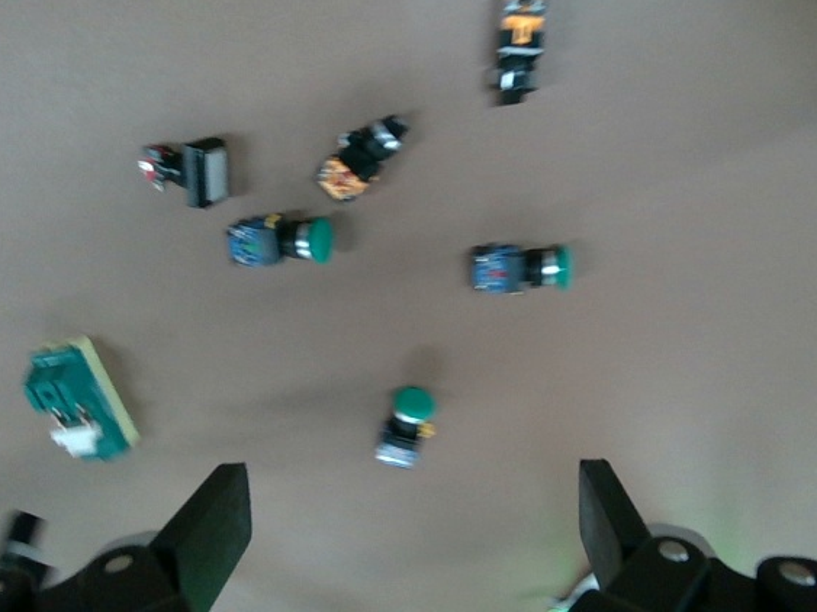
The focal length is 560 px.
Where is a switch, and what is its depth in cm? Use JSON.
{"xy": [77, 402], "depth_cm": 49.5}
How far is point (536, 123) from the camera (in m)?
0.437
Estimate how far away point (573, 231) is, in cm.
47.4
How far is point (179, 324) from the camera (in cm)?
51.2
